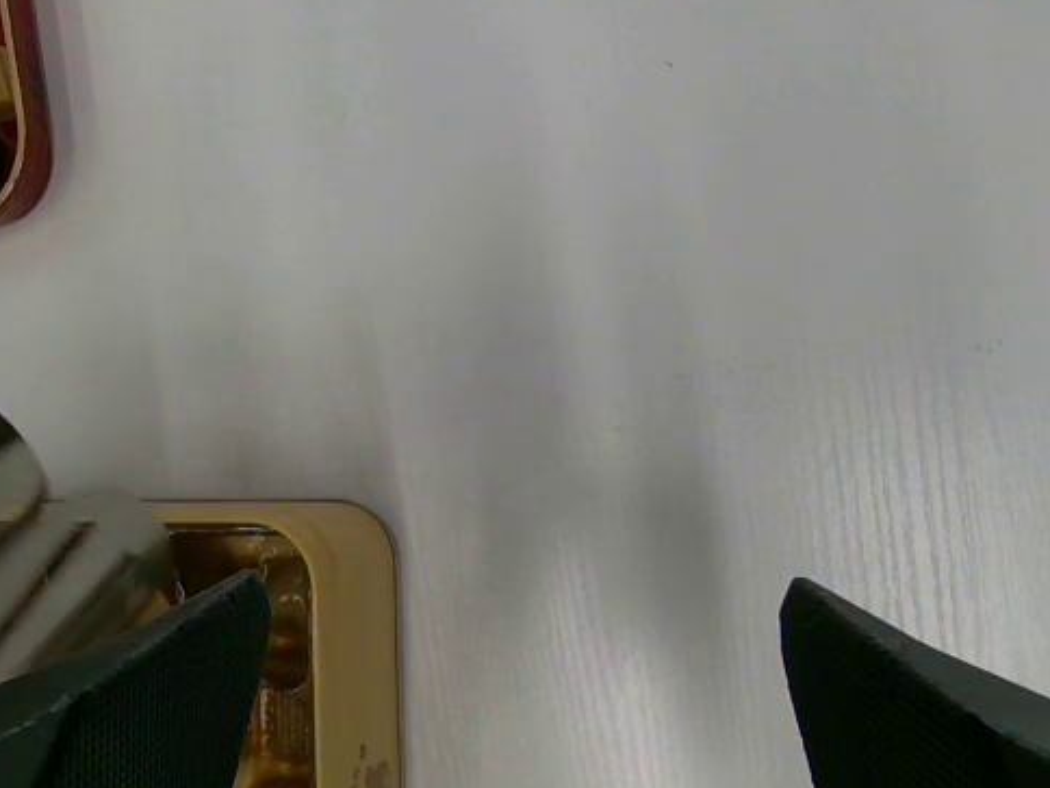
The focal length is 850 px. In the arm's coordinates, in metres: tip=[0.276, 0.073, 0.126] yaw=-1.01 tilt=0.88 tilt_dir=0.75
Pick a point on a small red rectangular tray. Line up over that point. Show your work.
Small red rectangular tray: at (14, 159)
Spot straight below the gripper: (605, 550)
Error right in the image ≈ -0.203 m
Error up in the image ≈ 0.128 m
Image right, in the arm's axes = (cos(yaw), sin(yaw)) = (cos(-1.01), sin(-1.01)) = (0.532, -0.847)
Image up, in the arm's axes = (-sin(yaw), cos(yaw)) = (0.847, 0.532)
Move = error right × image right + error up × image up = -0.203 × (0.532, -0.847) + 0.128 × (0.847, 0.532) = (0.000, 0.240) m
New position = tip + move = (0.276, 0.073) + (0.000, 0.240) = (0.276, 0.313) m
Distance to move = √(0.000² + 0.240²) = 0.240 m
Lined up before the move (within 0.02 m)? 0.240 ≥ 0.02, so no
